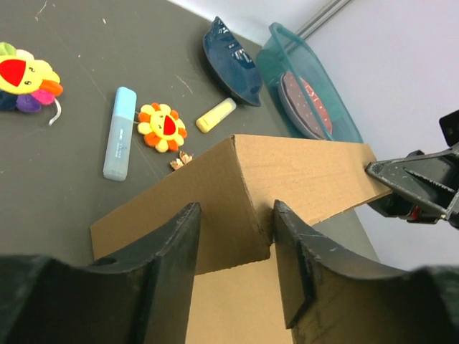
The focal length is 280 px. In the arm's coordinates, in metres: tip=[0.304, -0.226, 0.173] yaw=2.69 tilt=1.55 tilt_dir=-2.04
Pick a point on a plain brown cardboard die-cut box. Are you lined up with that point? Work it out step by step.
Plain brown cardboard die-cut box: at (237, 179)
Where the gripper would land if lowered vertically: (234, 208)
Gap right in the picture ≈ -0.011 m
Gap up in the picture ≈ 0.006 m
Picture right, in the arm's axes = (cos(yaw), sin(yaw)) = (cos(2.69), sin(2.69)) = (-0.900, 0.436)
Picture up, in the arm's axes = (-sin(yaw), cos(yaw)) = (-0.436, -0.900)
Move = gap right * picture right + gap up * picture up = -0.011 * (-0.900, 0.436) + 0.006 * (-0.436, -0.900) = (0.007, -0.010) m
New position = tip + move = (0.304, -0.226) + (0.007, -0.010) = (0.311, -0.236) m
Distance to move = sqrt(0.007^2 + (-0.010)^2) = 0.012 m
Lined up (within 0.02 m)? 0.012 < 0.02, so yes
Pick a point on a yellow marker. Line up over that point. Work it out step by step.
Yellow marker: at (211, 118)
Where the gripper would land if lowered vertically: (234, 208)
Gap right in the picture ≈ 0.074 m (measured parallel to the ground, though from here the point appears left of the landing spot)
Gap up in the picture ≈ 0.250 m
Picture right, in the arm's axes = (cos(yaw), sin(yaw)) = (cos(2.69), sin(2.69)) = (-0.900, 0.436)
Picture up, in the arm's axes = (-sin(yaw), cos(yaw)) = (-0.436, -0.900)
Move = gap right * picture right + gap up * picture up = 0.074 * (-0.900, 0.436) + 0.250 * (-0.436, -0.900) = (-0.176, -0.193) m
New position = tip + move = (0.304, -0.226) + (-0.176, -0.193) = (0.128, -0.419) m
Distance to move = sqrt((-0.176)^2 + (-0.193)^2) = 0.261 m
Lined up before the move (within 0.02 m)? 0.261 >= 0.02, so no
